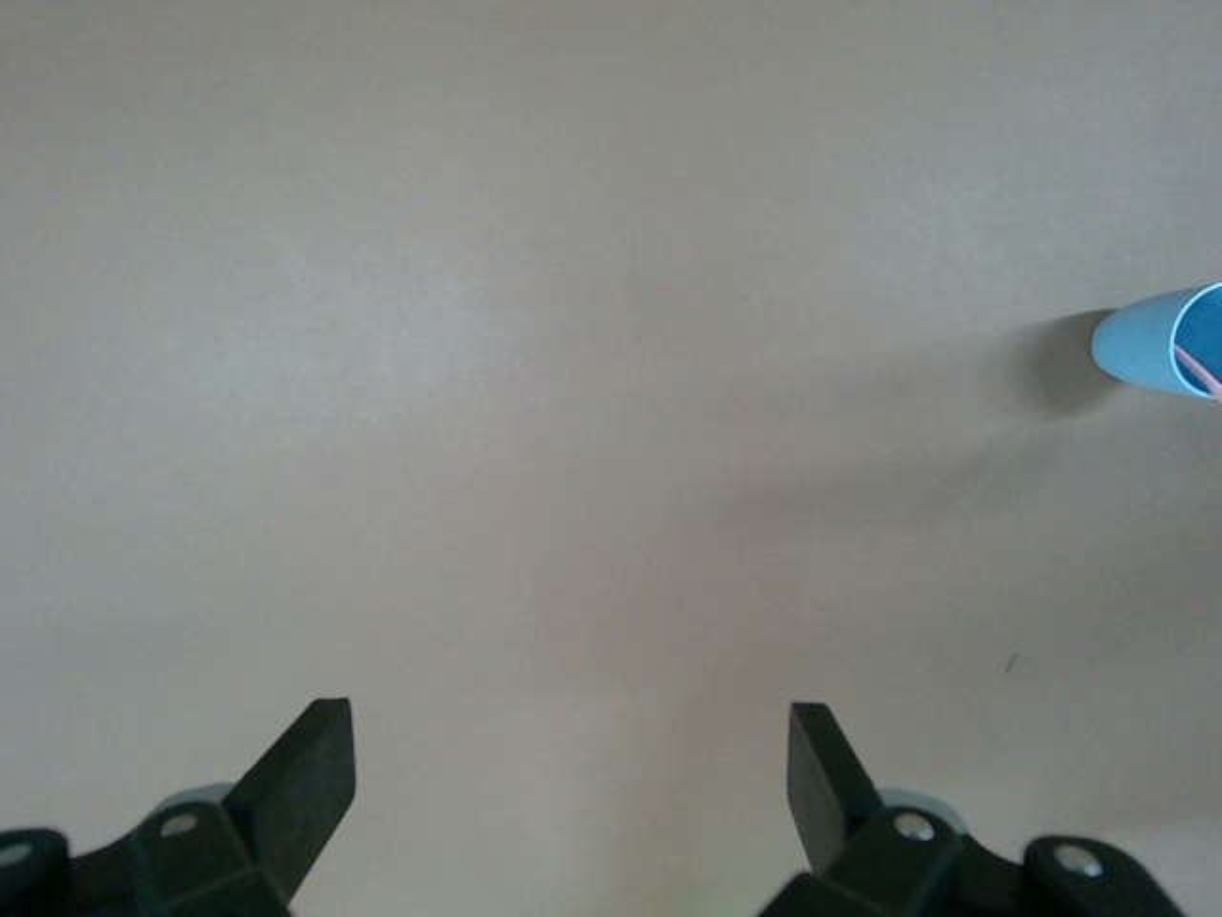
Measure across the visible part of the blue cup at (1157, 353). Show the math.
True size ≈ 6.4 cm
Endpoints: (1157, 297), (1157, 388)
Size in the image = 388 − 297 = 91 px
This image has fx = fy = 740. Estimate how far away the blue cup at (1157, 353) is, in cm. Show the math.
Distance from the camera = focal length × true size ÷ size in the image = 740 × 6.4 ÷ 91 = 52.0 cm
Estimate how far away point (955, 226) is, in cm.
57.9
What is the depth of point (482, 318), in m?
0.592
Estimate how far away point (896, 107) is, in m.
0.566
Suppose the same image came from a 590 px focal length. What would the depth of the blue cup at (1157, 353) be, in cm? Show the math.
Distance from the camera = focal length × true size ÷ size in the image = 590 × 6.4 ÷ 91 = 41.5 cm
